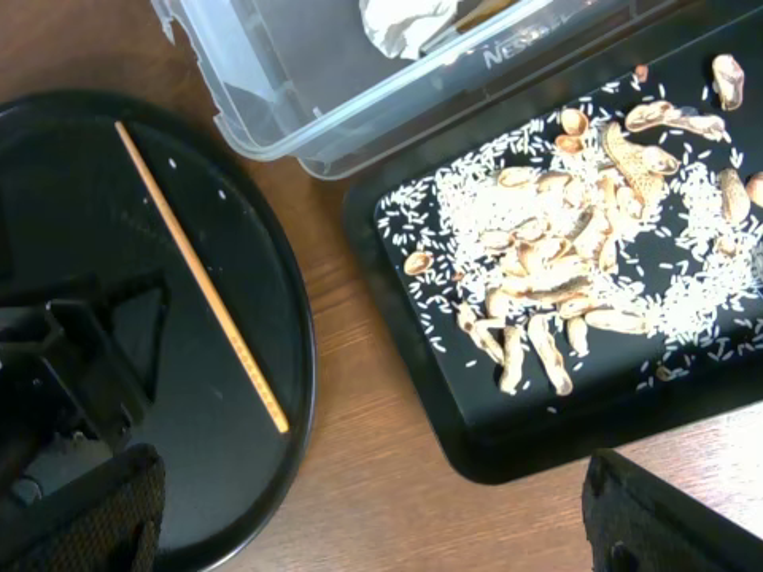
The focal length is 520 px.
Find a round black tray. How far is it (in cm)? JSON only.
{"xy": [42, 143], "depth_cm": 37.7}
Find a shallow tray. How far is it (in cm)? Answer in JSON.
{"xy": [507, 436], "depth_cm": 31.5}
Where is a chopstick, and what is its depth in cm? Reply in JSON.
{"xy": [178, 235], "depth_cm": 35.2}
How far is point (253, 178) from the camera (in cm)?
34.2
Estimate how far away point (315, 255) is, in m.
0.337
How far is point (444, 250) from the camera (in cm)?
31.3
